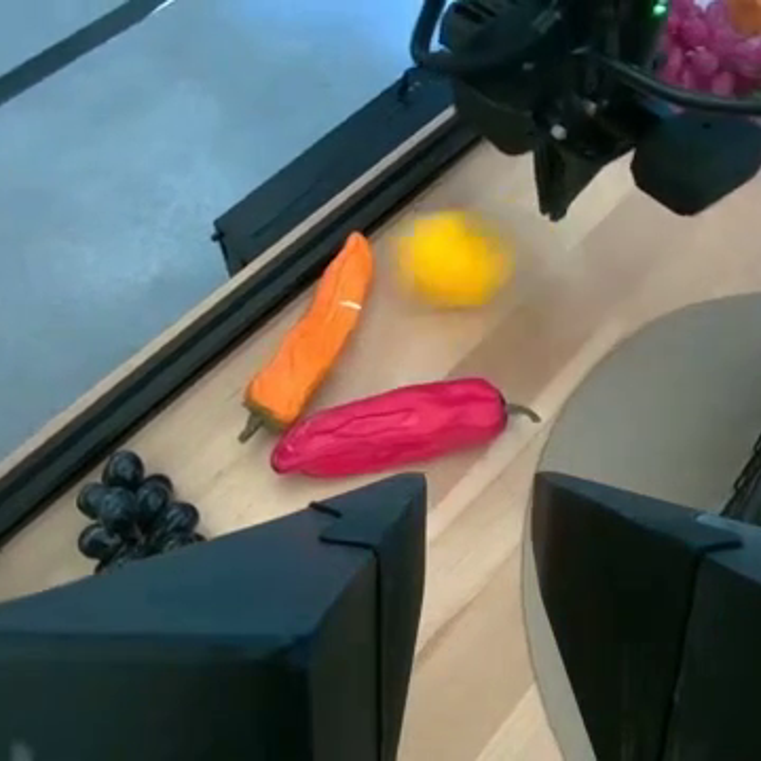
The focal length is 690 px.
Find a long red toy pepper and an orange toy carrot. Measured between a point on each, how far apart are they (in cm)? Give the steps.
Long red toy pepper: pixel (381, 423), depth ~ 35.7 cm
Orange toy carrot: pixel (313, 335), depth ~ 37.9 cm
Difference in the image plane ~ 6.2 cm
Depth difference = 37.9 - 35.7 = 2.2 cm
Total distance = sqrt(difference in the image plane**2 + depth difference**2) = sqrt(6.2**2 + 2.2**2) = 6.6 cm
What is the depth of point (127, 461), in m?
0.330
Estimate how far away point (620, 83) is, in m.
0.314
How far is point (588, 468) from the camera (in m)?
0.385
